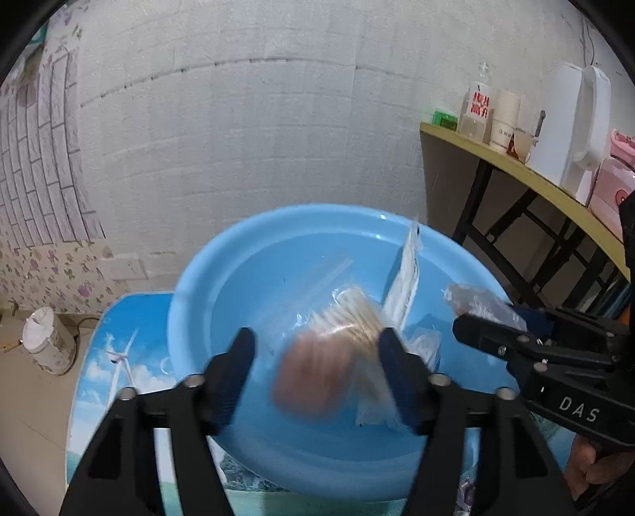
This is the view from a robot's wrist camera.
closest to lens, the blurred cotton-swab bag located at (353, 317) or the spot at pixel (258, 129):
the blurred cotton-swab bag located at (353, 317)
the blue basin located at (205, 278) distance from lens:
16 centimeters
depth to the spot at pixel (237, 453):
7 centimeters
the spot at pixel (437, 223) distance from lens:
72 centimeters
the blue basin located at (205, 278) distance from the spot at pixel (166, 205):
50 centimeters
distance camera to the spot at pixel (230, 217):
59 centimeters
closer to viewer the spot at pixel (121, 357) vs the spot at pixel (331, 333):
the spot at pixel (331, 333)
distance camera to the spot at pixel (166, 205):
52 centimeters
